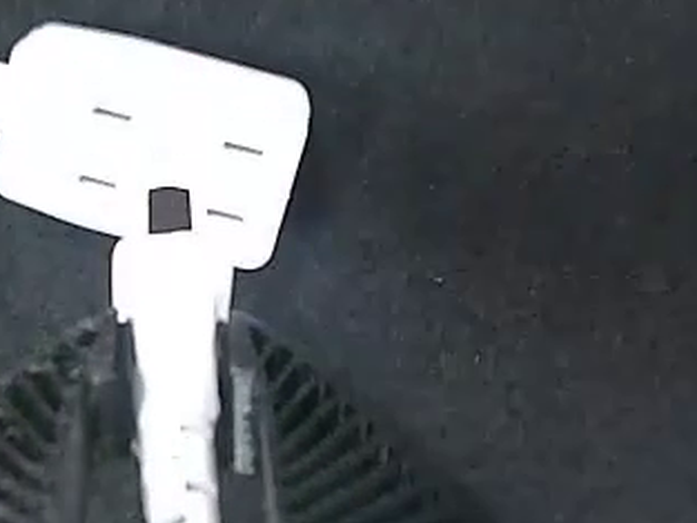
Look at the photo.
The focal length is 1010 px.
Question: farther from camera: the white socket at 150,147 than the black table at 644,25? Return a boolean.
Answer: false

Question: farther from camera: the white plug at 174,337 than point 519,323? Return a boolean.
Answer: false

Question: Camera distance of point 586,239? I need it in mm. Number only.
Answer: 190

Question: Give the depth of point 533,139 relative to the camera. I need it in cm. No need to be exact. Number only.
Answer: 18

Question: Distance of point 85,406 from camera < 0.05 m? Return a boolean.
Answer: false

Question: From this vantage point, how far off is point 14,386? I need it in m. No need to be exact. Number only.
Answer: 0.11

